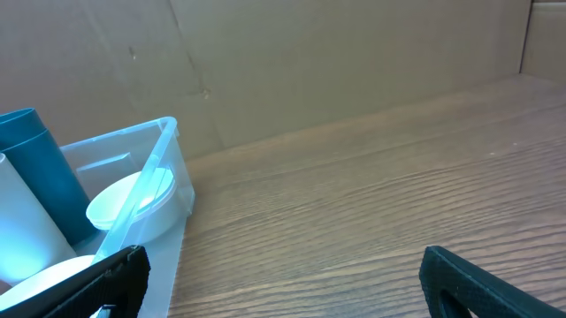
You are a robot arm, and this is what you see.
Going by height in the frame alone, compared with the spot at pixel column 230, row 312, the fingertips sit higher.
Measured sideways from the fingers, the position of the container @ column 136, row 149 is 23 cm left.
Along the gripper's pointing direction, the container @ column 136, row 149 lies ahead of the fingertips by 35 cm.
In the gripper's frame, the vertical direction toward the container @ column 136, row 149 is down.
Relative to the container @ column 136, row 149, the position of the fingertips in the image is lower.
